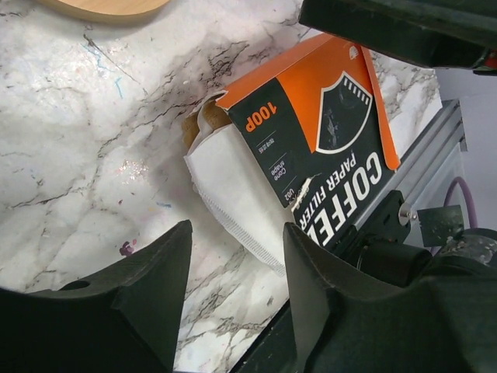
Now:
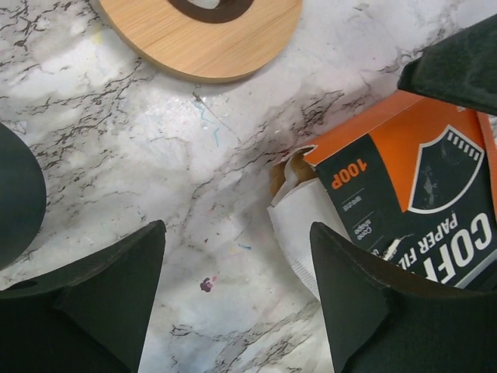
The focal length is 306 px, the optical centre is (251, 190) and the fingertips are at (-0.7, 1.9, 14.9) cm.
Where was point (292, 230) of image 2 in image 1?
[211, 177]
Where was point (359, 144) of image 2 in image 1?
[269, 88]
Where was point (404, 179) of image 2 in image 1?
[310, 122]
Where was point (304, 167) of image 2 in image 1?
[217, 115]
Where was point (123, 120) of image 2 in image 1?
out of view
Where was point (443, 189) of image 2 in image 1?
[342, 131]
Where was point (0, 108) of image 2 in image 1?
out of view
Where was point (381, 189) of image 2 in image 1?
[291, 132]
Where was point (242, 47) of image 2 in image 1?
out of view
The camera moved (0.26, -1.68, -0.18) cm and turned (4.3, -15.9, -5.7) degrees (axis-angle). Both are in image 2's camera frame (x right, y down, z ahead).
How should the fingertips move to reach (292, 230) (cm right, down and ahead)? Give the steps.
Match in image 1: (211, 177)
Lens distortion: small
With the camera's turn undone = (211, 177) rotated by (-4.3, 15.9, 5.7) degrees = (297, 200)
Shift in y = 200 - 230 = -30 px
Pixels from centre = 200 - 190 = 10 px
Depth = (focal length × move down - pixels from centre × move ahead) / shift = (306 × (-1.68) - 10 × (-0.18)) / (-30) = (-514.08 - (-1.8)) / (-30) = -512.28 / (-30) = 17.1 cm
Right of the camera = (x - centre x) × depth / focal length = (292 - 251) × 17.1 / 306 = 2.3 cm
Down from the camera = (y - centre y) × depth / focal length = (230 - 190) × 17.1 / 306 = 2.2 cm
From the fingertips = (right, down, depth) - fingertips = (2.3, 2.2, 17.1) - (-0.7, 1.9, 14.9) = (3.0, 0.3, 2.2) cm
If I closed now, would that point be between the fingertips? no
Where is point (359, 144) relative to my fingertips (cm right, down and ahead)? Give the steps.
Match in image 1: (269, 88)
Lens distortion: small
With the camera's turn undone = (269, 88) rotated by (-4.3, 15.9, 5.7) degrees = (366, 114)
Shift in y = 114 - 144 = -30 px
Pixels from centre = 114 - 190 = -76 px
Depth = (focal length × move down - pixels from centre × move ahead) / shift = (306 × (-1.68) - (-76) × (-0.18)) / (-30) = (-514.08 - 13.68) / (-30) = -527.76 / (-30) = 17.6 cm
Right of the camera = (x - centre x) × depth / focal length = (359 - 251) × 17.6 / 306 = 6.2 cm
Down from the camera = (y - centre y) × depth / focal length = (144 - 190) × 17.6 / 306 = -2.6 cm
From the fingertips = (right, down, depth) - fingertips = (6.2, -2.6, 17.6) - (-0.7, 1.9, 14.9) = (6.9, -4.5, 2.7) cm
If I closed now, would that point be between the fingertips? no
